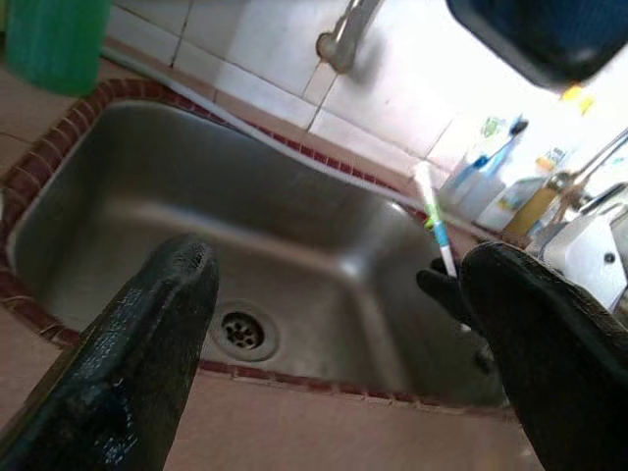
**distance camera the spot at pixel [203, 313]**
87 mm

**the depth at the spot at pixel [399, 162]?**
615 mm

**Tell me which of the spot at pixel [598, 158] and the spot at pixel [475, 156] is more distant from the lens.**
the spot at pixel [598, 158]

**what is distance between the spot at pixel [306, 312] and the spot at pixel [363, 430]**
312 mm

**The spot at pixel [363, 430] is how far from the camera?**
202 mm

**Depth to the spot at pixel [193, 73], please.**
482 mm

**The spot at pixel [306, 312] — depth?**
512 mm

